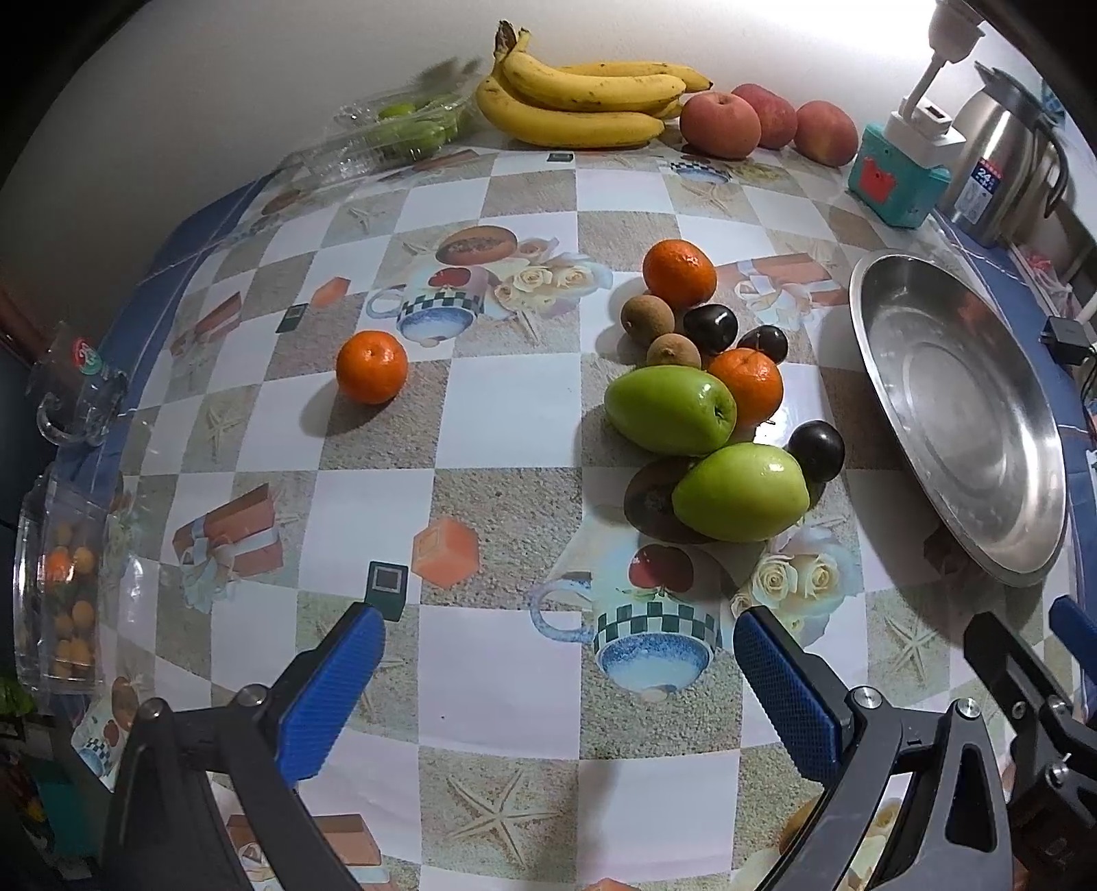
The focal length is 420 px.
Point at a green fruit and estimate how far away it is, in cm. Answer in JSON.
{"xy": [672, 410], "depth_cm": 15.2}
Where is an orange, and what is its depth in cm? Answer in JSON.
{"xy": [371, 363], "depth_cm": 17.9}
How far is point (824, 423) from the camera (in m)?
0.163
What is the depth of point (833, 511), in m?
0.168
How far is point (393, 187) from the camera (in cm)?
27.7
